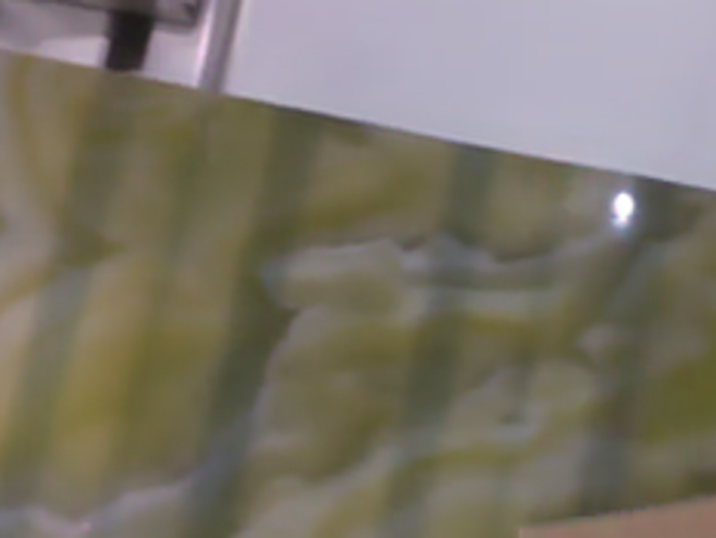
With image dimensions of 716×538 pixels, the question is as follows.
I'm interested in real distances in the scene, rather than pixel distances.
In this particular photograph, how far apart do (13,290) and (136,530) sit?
5.7 centimetres

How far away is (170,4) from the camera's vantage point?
1.012ft

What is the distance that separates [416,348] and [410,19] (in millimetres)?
73

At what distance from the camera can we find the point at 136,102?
0.310 metres

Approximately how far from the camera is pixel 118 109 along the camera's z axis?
0.310 metres

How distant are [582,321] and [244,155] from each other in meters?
0.082

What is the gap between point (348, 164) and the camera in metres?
0.305

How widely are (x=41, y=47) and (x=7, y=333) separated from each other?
63 millimetres

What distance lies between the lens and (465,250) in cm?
30.1

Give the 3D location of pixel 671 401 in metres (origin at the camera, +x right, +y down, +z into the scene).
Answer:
(0.067, 0.028, 0.292)

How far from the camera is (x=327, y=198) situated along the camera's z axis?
304 mm

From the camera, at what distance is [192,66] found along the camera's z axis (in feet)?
1.020

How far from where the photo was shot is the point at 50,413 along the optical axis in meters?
0.299

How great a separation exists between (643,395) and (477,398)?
0.117 feet

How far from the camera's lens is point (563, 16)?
0.308 meters

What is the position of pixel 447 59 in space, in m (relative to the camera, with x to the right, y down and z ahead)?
(0.020, -0.046, 0.308)

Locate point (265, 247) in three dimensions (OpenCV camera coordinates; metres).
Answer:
(-0.020, -0.005, 0.303)

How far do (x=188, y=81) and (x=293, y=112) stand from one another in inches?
0.93
